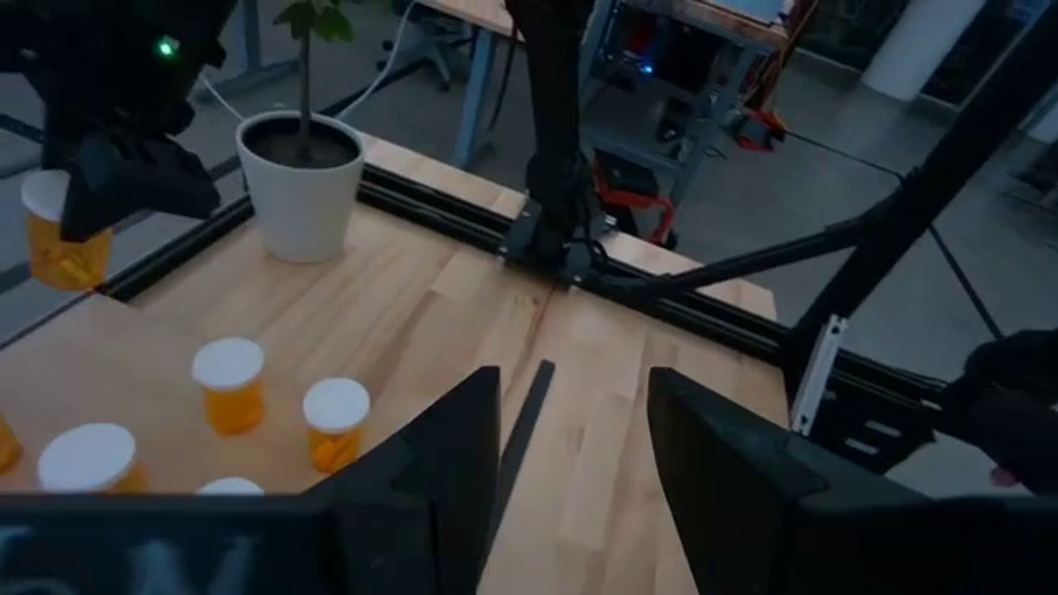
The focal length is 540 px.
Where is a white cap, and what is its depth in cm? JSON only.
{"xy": [86, 460], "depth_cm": 31.1}
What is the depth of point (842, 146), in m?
4.496
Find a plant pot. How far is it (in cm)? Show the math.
Pixel: (303, 195)
Opposite edges: (248, 186), (357, 186)
Apparent span = 357 - 248 = 109 px
True span ≈ 11.4 cm
Distance = focal length * true span / apparent span = 540 * 11.4 / 109 = 56.5 cm
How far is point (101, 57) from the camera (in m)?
0.262
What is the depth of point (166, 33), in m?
0.271
